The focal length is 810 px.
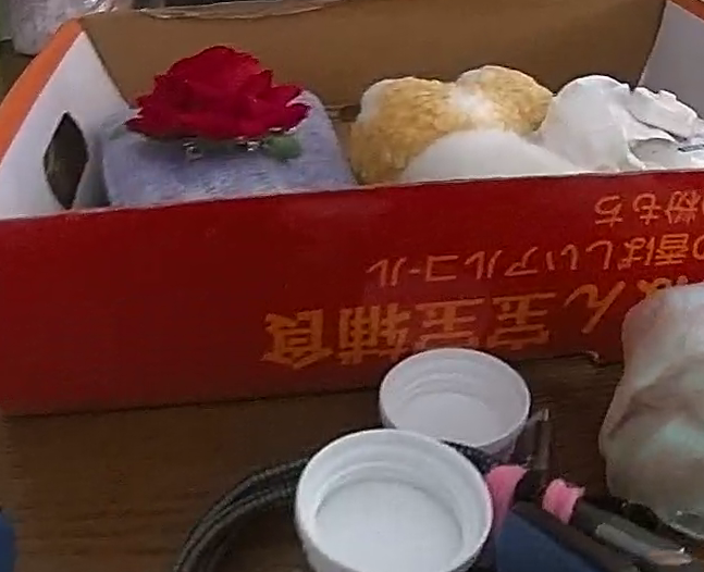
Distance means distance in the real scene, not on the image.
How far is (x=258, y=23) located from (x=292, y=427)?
246mm

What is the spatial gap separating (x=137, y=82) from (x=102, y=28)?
35 millimetres

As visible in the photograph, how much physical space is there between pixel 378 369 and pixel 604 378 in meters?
0.074

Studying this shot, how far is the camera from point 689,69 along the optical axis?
15.81 inches

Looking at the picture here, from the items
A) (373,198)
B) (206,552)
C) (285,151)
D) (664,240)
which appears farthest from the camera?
(285,151)

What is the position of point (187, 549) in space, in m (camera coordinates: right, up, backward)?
(-0.038, -0.062, -0.182)

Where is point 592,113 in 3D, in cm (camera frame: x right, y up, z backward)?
(9.2, 6.5, -29.5)

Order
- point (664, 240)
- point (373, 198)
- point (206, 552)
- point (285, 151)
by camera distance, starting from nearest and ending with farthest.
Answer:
point (206, 552), point (373, 198), point (664, 240), point (285, 151)

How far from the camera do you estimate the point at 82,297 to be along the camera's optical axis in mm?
215

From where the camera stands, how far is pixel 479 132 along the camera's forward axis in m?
0.285

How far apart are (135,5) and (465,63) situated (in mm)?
312

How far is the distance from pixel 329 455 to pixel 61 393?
0.102 m

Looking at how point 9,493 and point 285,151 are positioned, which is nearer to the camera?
point 9,493

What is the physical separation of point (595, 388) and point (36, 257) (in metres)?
0.172

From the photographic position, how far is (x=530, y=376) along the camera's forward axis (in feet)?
0.829

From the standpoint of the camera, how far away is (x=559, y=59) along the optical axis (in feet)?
1.427

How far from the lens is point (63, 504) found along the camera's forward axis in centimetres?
21.4

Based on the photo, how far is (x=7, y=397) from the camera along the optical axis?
0.235 m

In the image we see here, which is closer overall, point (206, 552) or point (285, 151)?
point (206, 552)

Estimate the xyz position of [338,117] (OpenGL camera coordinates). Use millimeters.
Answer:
(-6, 91, -435)

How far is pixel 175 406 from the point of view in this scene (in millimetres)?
247

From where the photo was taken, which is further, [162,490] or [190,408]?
[190,408]

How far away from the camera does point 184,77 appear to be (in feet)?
0.924
